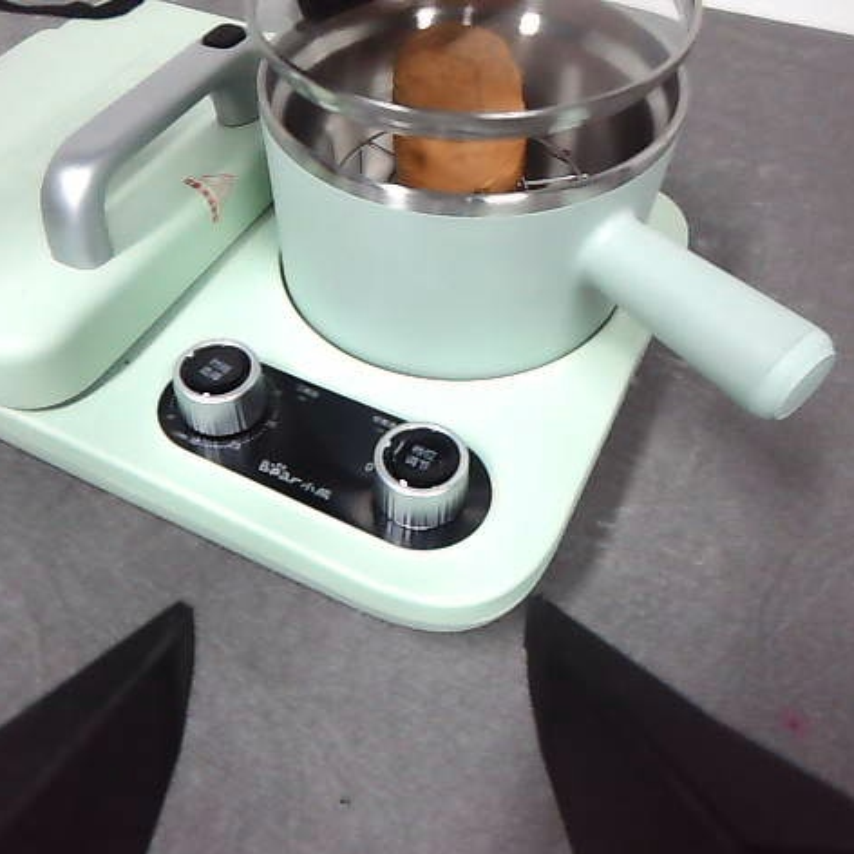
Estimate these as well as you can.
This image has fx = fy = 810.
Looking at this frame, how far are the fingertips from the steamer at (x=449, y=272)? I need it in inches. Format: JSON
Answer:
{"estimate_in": 7.2}
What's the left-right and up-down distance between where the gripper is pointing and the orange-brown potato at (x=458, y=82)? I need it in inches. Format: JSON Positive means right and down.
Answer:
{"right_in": 1.5, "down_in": -3.3}
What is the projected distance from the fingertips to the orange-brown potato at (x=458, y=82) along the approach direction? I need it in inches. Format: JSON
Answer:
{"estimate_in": 9.1}
